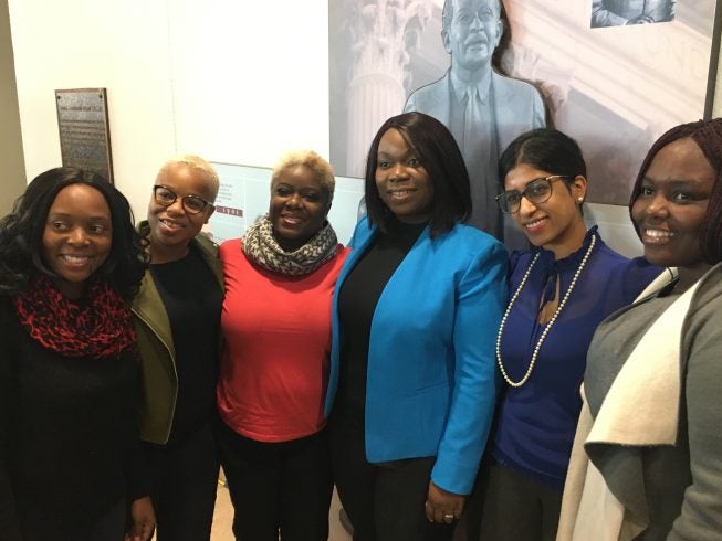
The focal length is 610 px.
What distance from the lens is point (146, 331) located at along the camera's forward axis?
154 centimetres

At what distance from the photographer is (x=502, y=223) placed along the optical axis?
177 cm

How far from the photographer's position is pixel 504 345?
4.69 feet

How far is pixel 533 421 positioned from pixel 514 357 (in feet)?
0.49

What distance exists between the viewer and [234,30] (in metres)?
2.66

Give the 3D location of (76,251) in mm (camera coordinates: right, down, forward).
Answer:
(-614, -41, 1325)

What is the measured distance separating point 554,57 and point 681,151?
68 centimetres

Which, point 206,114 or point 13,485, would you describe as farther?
point 206,114

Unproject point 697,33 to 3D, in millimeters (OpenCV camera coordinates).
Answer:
(707, -499, 1295)

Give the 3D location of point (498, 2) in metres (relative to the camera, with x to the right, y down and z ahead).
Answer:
(0.37, -0.73, 1.67)

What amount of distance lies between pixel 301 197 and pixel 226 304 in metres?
0.37

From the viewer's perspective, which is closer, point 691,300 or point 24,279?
point 691,300

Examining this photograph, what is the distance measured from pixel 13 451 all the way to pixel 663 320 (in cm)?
132

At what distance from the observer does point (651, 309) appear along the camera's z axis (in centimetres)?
106

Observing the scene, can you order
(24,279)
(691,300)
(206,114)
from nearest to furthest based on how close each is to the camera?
(691,300) → (24,279) → (206,114)

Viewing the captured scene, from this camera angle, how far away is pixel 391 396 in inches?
60.9

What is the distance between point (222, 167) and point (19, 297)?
1653mm

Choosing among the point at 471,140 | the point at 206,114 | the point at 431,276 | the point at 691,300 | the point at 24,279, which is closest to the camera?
the point at 691,300

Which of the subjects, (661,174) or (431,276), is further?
(431,276)

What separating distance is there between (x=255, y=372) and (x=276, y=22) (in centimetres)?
148

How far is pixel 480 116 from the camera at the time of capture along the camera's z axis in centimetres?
177

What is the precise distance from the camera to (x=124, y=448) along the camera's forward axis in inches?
58.7

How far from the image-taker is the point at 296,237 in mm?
1746
